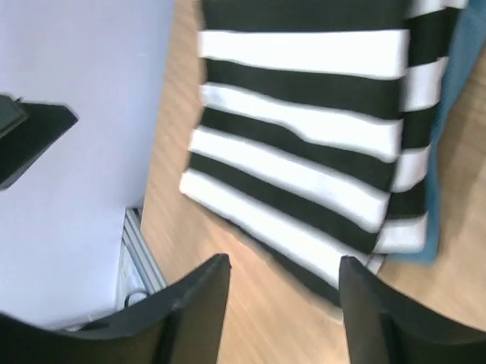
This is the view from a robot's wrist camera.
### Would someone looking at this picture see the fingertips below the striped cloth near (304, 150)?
Yes.

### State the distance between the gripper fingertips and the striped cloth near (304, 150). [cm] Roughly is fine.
Around 8 cm, I'd say.

